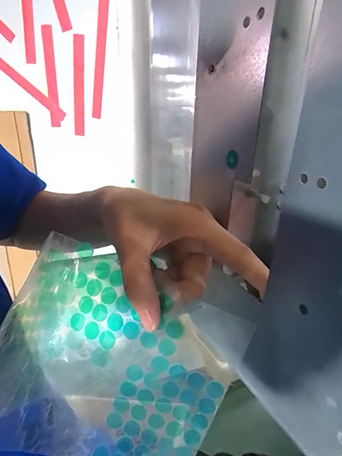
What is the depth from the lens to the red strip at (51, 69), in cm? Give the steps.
Opposite edges: (45, 24), (57, 127)
Physical size parallel to the image plane ~ 29.7 cm
Apparent size = sqrt((57 - 45)**2 + (127 - 24)**2) = 104 px
Focal length ~ 290 px
Depth = focal length * physical size / apparent size = 290 * 29.7 / 104 = 82.8 cm
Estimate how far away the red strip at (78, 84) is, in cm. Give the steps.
Opposite edges: (78, 34), (78, 135)
Physical size parallel to the image plane ~ 29.0 cm
Apparent size = 135 - 34 = 101 px
Depth = focal length * physical size / apparent size = 290 * 29.0 / 101 = 83.3 cm
